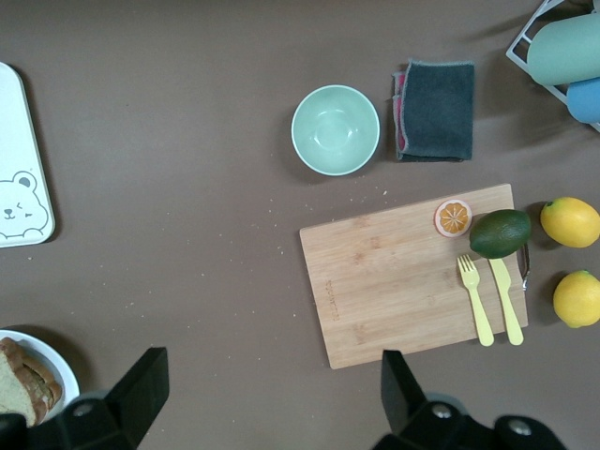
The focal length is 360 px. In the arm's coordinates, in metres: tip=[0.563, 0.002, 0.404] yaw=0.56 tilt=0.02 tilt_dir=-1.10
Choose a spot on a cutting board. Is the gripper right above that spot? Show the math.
Cutting board: at (390, 292)
Spot straight below the gripper: (293, 229)
Error right in the image ≈ 0.151 m
Error up in the image ≈ -0.100 m
Image right, in the arm's axes = (cos(yaw), sin(yaw)) = (cos(0.56), sin(0.56)) = (0.847, 0.531)
Image up, in the arm's axes = (-sin(yaw), cos(yaw)) = (-0.531, 0.847)
Move = error right × image right + error up × image up = 0.151 × (0.847, 0.531) + (-0.100) × (-0.531, 0.847) = (0.181, -0.005) m
New position = tip + move = (0.563, 0.002) + (0.181, -0.005) = (0.744, -0.003) m
Distance to move = √(0.181² + (-0.005)²) = 0.181 m
Lined up (within 0.02 m)? 0.181 ≥ 0.02, so no
